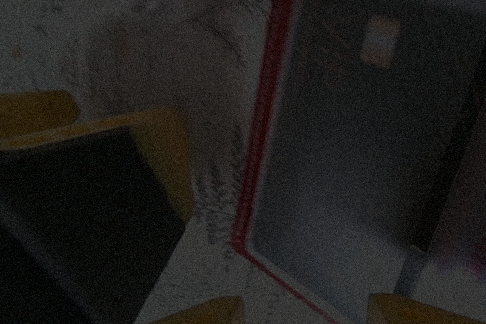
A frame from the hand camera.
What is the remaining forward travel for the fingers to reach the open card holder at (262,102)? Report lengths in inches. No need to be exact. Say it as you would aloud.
Three inches
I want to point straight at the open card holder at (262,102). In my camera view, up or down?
Up
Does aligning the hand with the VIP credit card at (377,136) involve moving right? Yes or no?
Yes
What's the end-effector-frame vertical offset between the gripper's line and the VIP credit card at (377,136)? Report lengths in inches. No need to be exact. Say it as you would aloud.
One inch up
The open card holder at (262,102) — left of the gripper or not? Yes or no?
Yes
